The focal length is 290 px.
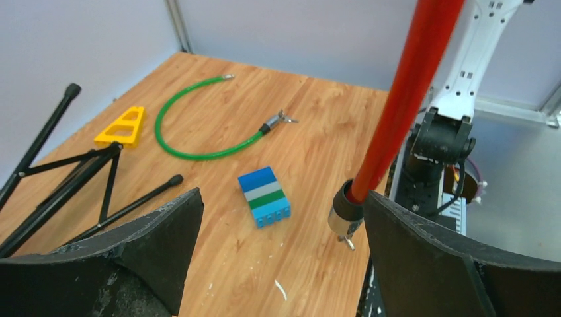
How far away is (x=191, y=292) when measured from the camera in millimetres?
425

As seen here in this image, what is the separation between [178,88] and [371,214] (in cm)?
75.3

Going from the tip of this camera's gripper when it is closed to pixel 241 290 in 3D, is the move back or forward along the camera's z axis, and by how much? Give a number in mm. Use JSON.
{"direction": "forward", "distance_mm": 275}

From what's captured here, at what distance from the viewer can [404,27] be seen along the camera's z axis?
657 millimetres

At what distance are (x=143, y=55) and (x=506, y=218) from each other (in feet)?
3.101

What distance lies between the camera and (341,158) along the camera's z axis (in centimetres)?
59.0

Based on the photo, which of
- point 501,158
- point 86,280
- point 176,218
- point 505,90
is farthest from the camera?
point 505,90

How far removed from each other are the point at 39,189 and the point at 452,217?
0.782m

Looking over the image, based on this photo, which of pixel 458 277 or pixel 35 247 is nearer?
pixel 458 277

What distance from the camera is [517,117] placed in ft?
2.139

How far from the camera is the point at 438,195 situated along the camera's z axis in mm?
515

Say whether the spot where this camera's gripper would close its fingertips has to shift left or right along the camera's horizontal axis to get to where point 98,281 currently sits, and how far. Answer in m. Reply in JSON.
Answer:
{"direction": "left", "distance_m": 0.041}

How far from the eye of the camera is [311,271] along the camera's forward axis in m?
0.440

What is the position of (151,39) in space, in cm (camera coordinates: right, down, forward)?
(-39.1, -35.7, 82.9)

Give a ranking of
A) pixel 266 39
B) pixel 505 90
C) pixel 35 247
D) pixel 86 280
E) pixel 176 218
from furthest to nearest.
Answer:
pixel 266 39
pixel 505 90
pixel 35 247
pixel 176 218
pixel 86 280

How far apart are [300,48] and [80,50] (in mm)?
539

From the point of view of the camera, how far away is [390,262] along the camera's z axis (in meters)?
0.109

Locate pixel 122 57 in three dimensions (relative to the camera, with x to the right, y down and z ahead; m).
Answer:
(-0.435, -0.279, 0.757)

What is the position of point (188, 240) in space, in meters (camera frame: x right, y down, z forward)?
(-0.043, 0.035, 0.126)

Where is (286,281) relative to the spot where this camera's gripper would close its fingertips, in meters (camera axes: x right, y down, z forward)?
(0.003, 0.164, 0.283)

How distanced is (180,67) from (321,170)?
0.556m

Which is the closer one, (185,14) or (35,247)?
(35,247)

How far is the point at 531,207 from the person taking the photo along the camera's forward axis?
0.498 m

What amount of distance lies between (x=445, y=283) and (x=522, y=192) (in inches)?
23.34

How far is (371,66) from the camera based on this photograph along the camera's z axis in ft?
2.476

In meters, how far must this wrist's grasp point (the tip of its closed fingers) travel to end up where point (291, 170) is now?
0.422

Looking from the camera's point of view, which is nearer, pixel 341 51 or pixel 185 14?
pixel 341 51
